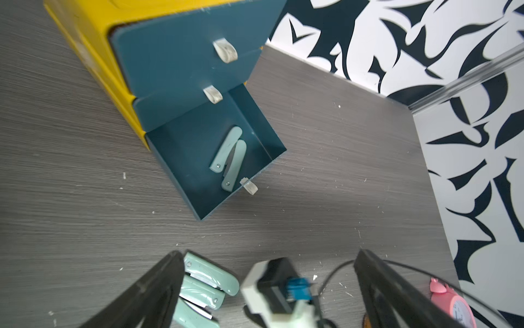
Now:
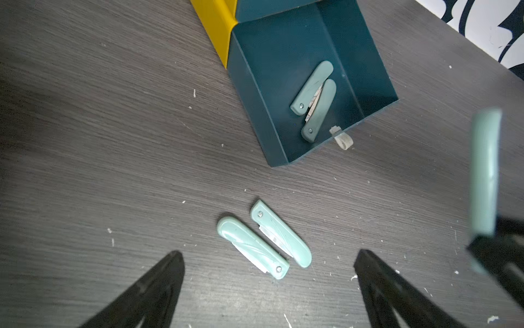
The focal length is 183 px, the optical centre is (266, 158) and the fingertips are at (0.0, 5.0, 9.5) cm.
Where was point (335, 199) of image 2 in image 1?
[256, 232]
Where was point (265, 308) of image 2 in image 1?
out of view
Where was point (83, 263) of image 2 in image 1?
out of view
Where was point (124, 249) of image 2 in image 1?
[66, 326]
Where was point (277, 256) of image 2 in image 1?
[213, 290]
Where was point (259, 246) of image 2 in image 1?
[196, 287]
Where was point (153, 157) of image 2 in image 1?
[90, 237]
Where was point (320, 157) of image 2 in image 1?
[240, 201]
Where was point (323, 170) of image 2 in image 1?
[244, 211]
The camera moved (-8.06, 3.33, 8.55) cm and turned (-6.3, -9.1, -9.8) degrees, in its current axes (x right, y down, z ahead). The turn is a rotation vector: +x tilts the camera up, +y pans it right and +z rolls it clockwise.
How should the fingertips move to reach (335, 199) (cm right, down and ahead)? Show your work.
Same point in image 1: (256, 232)
Lens distortion: small
Corrected for the turn = (256, 232) rotated by (6.3, 9.1, 9.8) degrees = (275, 209)
Disparity in x = 275 - 335 = -60 px
Pixels from centre = 275 - 266 = 9 px
Depth = (focal length * move right - pixels from centre * move ahead) / disparity = (183 * (-8.06) - 9 * 8.55) / (-60) = (-1474.98 - 76.95) / (-60) = -1551.93 / (-60) = 25.9 cm
Right of the camera ≈ 9.7 cm
Down from the camera ≈ 5.4 cm
From the fingertips = (right, down, depth) - fingertips = (9.7, 5.4, 25.9) - (0.0, 5.0, 9.5) = (9.7, 0.4, 16.4) cm
Between the fingers? no
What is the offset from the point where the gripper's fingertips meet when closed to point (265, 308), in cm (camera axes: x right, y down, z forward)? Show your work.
Same point in image 1: out of view, so can't triangulate
Estimated depth ≈ 21.0 cm
Right of the camera ≈ -0.1 cm
Down from the camera ≈ 16.2 cm
From the fingertips = (right, down, depth) - fingertips = (-0.1, 16.2, 21.0) - (0.0, 5.0, 9.5) = (-0.1, 11.2, 11.5) cm
Between the fingers? no
